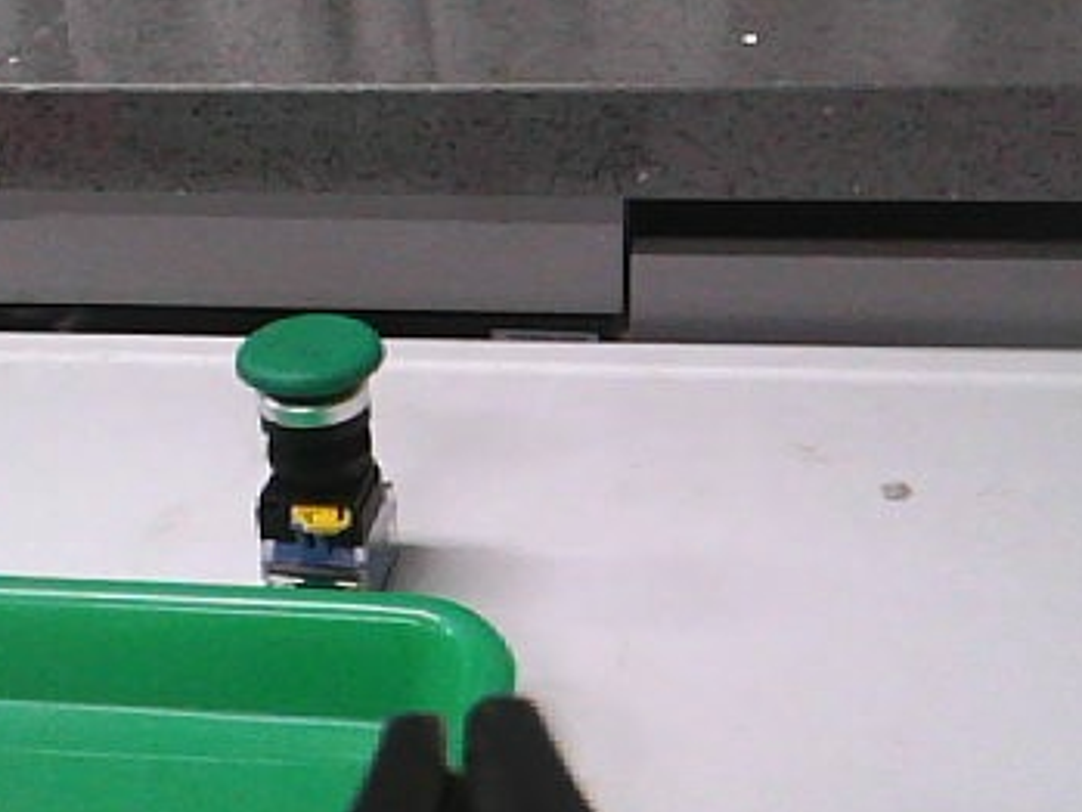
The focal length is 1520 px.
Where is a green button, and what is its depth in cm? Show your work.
Position in the image: (308, 357)
Opposite edges: (240, 357), (382, 357)
Apparent size = 382 - 240 = 142 px
True size: about 3.6 cm
Depth = focal length * true size / apparent size = 1520 * 3.6 / 142 = 38.5 cm
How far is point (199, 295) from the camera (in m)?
0.576
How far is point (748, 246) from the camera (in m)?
0.532
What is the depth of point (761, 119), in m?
0.490
